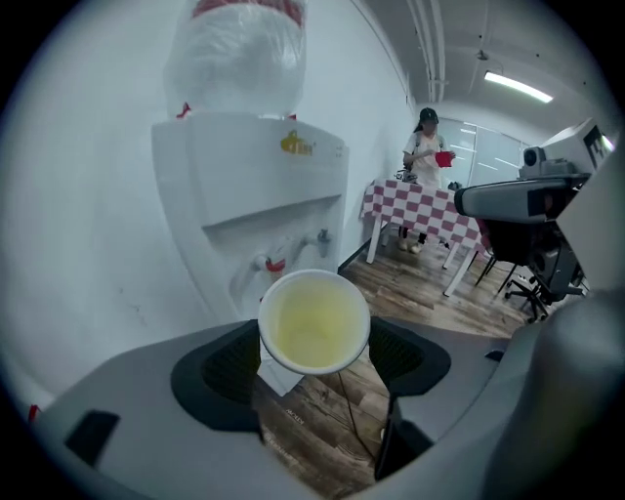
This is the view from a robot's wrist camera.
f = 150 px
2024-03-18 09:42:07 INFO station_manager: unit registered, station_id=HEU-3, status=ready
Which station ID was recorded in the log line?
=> HEU-3
depth from camera for the person at (425,157)
Give it in mm.
=> 1046
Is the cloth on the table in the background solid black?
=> No, it isn't
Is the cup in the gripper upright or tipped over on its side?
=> Upright
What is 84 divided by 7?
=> 12
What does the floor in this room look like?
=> Brown wood planks
